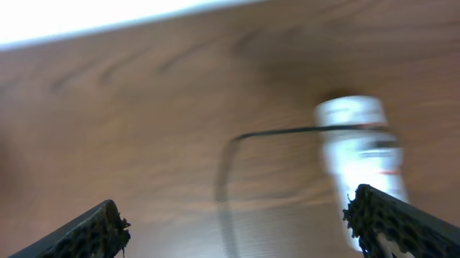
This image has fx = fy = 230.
Tell me the along-axis distance from the gripper's tips to the socket seen at x=359, y=146.
183 millimeters from the fingertips.

How far left or right should I steer the arm to line up with the socket seen at x=359, y=146?
From here, 163 millimeters right.

